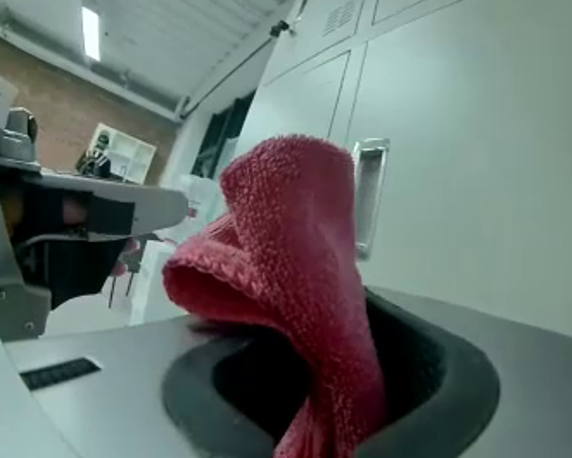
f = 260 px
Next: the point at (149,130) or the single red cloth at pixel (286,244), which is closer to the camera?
The single red cloth at pixel (286,244).

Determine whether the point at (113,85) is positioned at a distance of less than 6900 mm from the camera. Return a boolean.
True

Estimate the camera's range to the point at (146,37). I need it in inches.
98.9 in.

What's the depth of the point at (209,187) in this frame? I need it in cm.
174.0 cm.

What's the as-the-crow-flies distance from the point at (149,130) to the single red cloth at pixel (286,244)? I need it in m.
5.075 m.

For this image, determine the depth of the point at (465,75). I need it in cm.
14.5 cm.

